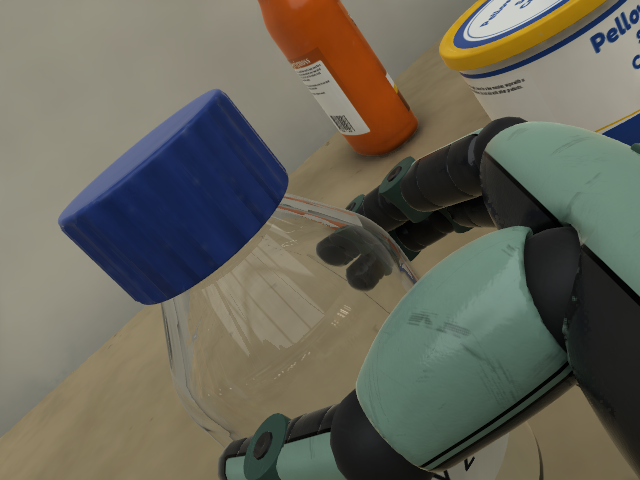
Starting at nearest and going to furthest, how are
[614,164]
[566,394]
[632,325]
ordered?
[632,325], [614,164], [566,394]

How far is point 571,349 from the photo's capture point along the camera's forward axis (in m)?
0.069

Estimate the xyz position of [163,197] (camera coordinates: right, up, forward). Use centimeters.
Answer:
(-3.0, 0.8, 10.9)

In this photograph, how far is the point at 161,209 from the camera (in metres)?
0.109

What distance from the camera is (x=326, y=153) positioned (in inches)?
27.53

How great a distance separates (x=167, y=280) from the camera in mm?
116

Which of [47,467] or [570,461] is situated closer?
[570,461]

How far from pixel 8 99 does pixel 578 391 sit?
65.4 cm

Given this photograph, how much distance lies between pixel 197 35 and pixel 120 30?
0.091 m

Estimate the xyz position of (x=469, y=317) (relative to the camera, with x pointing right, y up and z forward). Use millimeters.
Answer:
(20, -11, 76)

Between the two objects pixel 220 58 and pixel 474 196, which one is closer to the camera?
pixel 474 196

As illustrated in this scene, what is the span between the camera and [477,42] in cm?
30.3

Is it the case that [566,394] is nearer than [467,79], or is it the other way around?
[566,394]

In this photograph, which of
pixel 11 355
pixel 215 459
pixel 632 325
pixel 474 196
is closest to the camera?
pixel 632 325

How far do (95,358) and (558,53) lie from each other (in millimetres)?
590

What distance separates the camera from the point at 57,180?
67.4cm

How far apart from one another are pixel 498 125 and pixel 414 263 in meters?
0.276

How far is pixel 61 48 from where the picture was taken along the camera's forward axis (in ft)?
2.128

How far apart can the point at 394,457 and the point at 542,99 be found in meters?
0.255

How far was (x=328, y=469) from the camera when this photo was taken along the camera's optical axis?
0.096 metres

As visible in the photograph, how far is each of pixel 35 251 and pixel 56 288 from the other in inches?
2.06

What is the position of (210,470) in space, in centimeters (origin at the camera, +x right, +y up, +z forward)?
(-7.0, -14.6, 35.6)

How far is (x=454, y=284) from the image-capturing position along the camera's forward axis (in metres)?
0.079
